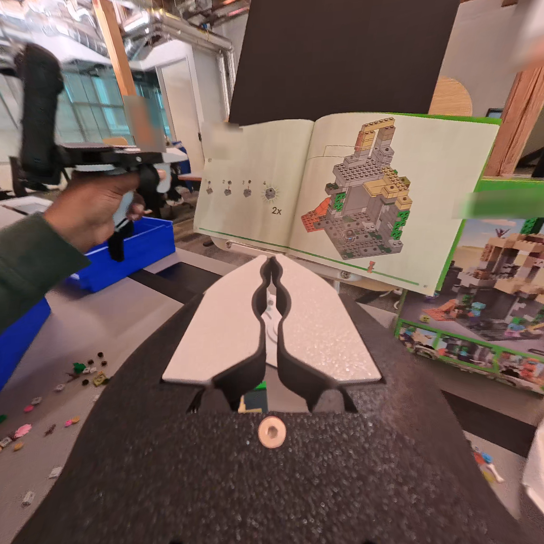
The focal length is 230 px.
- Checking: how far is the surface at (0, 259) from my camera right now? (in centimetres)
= 23.2
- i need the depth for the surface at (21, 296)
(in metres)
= 0.249
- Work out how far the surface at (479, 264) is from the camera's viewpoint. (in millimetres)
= 288
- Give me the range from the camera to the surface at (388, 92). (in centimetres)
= 25.6
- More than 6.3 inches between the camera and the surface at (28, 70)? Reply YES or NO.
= YES
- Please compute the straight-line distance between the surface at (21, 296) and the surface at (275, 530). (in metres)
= 0.346
